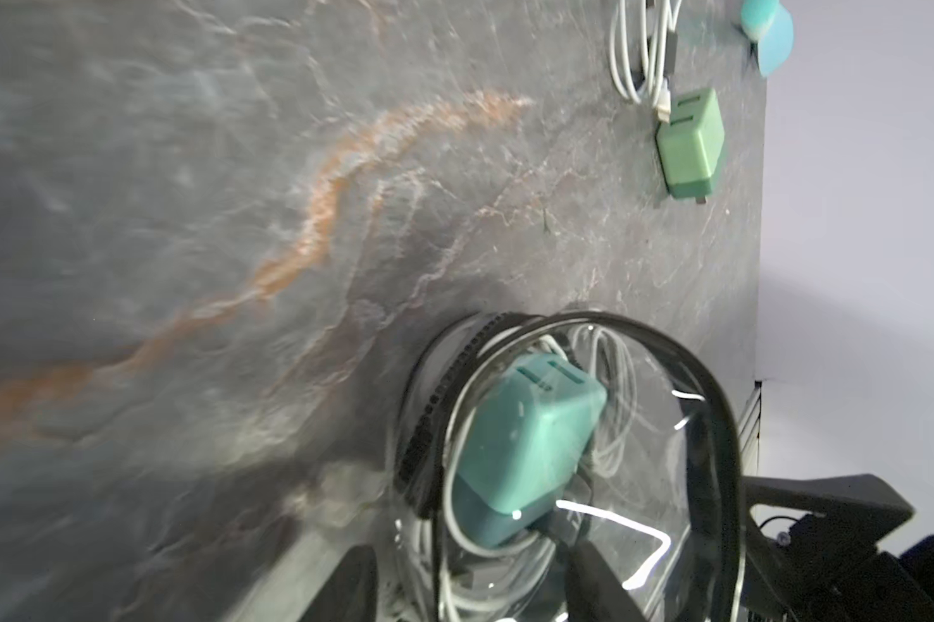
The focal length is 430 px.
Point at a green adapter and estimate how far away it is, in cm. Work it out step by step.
Pixel: (691, 134)
Endpoints: (659, 153), (723, 139)
Size in pixels = sqrt((723 - 659)**2 + (153 - 139)**2) = 66 px
Actual size ~ 4.0 cm
Distance from the camera = focal length * actual size / size in pixels = 430 * 4.0 / 66 = 26.1 cm
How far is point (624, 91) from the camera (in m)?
0.213
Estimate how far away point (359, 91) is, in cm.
10.8
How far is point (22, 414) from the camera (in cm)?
6.8
